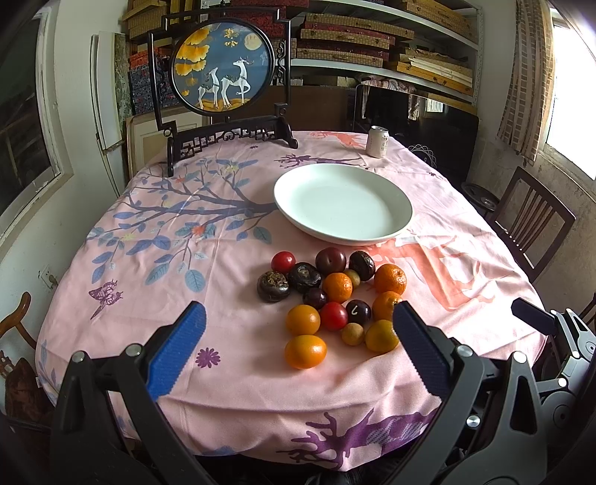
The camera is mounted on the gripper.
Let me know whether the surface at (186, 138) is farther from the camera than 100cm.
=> no
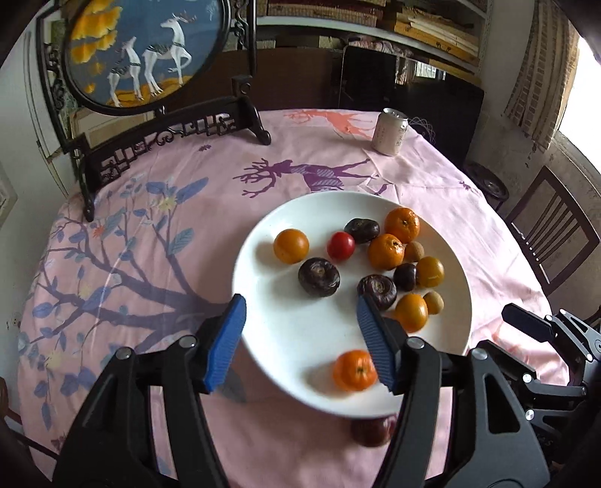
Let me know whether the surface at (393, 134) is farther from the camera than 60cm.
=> no
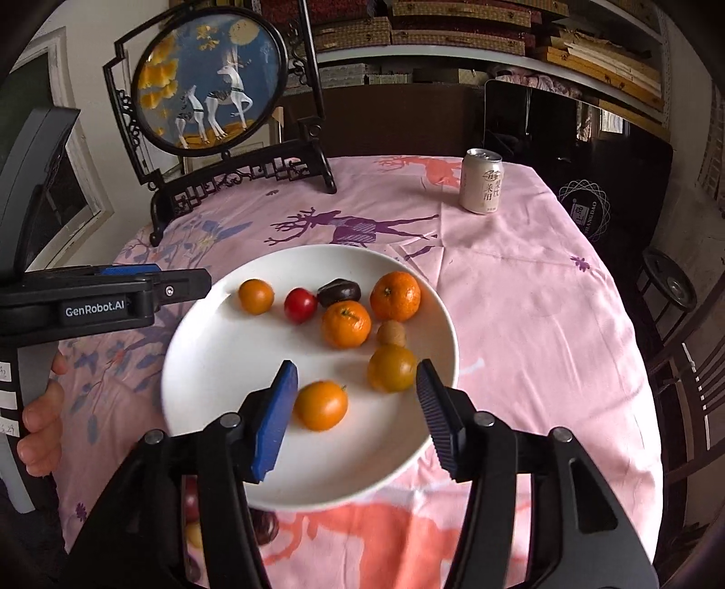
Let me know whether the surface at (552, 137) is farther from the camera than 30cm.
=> yes
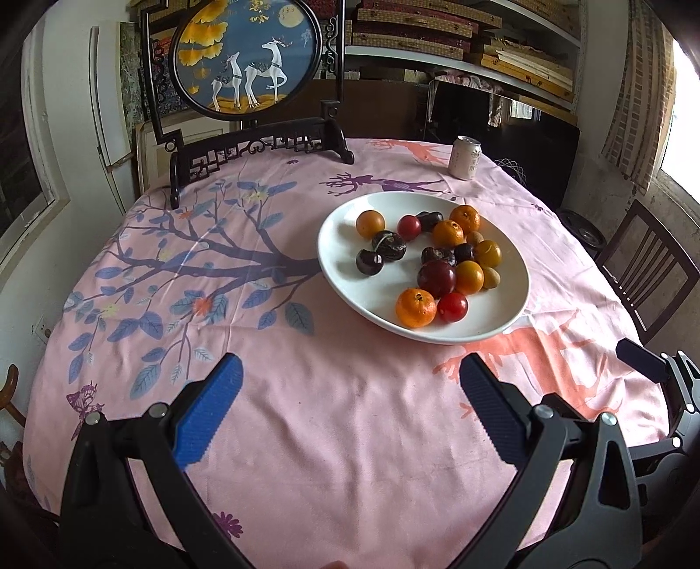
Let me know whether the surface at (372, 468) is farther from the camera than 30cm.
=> no
